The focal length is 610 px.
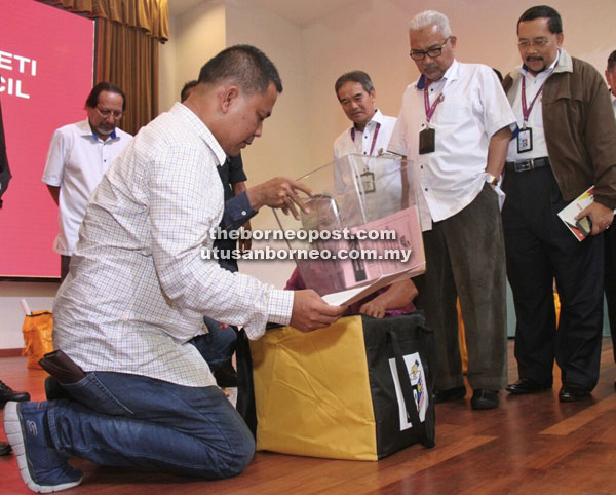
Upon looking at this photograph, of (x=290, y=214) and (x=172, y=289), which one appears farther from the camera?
(x=290, y=214)

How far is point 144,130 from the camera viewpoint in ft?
4.57

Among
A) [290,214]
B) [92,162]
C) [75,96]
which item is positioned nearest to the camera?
[290,214]

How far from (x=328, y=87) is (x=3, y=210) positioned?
10.9 ft

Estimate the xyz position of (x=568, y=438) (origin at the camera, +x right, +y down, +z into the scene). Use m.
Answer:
(0.69, 0.50, 1.62)

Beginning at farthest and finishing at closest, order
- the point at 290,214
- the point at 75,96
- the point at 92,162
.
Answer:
the point at 75,96
the point at 92,162
the point at 290,214

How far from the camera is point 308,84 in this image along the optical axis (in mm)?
6445

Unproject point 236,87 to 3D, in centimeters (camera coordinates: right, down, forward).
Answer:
(-17, -37, 142)

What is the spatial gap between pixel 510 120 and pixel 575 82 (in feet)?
1.14

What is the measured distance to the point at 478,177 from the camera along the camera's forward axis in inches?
85.4

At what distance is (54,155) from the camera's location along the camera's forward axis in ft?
9.91

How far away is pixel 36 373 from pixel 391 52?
13.5 ft

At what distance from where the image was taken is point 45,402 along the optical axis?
4.42 feet

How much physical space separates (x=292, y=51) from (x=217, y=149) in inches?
208

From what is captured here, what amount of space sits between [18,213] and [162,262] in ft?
12.6

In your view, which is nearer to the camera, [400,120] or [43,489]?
[43,489]

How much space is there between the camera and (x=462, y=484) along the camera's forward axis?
1251mm

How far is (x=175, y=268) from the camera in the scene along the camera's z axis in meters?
1.23

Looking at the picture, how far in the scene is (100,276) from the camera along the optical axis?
1.32 meters

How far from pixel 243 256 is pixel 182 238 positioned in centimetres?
94

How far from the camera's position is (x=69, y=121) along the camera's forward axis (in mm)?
4895

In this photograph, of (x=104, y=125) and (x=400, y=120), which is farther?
(x=104, y=125)

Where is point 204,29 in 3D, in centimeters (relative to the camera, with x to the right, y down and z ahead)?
(-98, -207, 581)
